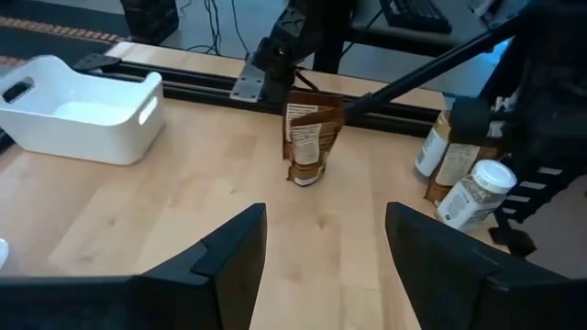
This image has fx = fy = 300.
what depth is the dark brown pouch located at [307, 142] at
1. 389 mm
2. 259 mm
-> 1
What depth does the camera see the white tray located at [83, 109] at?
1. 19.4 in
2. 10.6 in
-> 1
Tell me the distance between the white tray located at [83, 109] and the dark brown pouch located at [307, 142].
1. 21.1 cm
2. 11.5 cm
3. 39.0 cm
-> 3
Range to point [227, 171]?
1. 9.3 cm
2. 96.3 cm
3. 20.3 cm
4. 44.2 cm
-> 4
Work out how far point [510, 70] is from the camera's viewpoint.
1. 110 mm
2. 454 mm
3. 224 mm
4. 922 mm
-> 2
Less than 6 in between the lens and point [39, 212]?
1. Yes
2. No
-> 2
